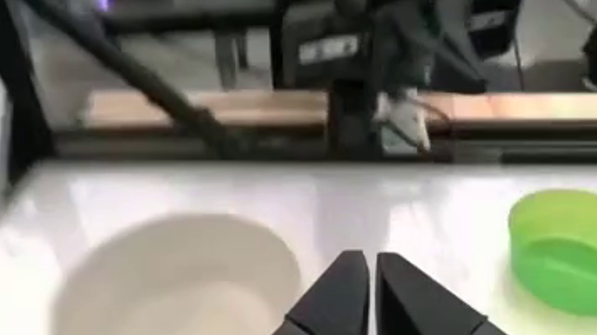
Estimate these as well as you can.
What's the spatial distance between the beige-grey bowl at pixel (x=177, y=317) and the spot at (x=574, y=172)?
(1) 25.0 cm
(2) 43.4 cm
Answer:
(2)
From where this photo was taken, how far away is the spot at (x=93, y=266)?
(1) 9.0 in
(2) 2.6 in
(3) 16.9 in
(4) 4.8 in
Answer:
(3)
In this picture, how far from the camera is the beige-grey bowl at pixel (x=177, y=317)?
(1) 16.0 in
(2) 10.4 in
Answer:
(1)
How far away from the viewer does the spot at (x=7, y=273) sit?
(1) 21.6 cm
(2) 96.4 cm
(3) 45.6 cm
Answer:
(3)
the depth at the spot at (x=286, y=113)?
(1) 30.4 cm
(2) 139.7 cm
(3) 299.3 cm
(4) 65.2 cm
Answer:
(4)
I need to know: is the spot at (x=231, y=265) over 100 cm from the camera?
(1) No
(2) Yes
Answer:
(1)
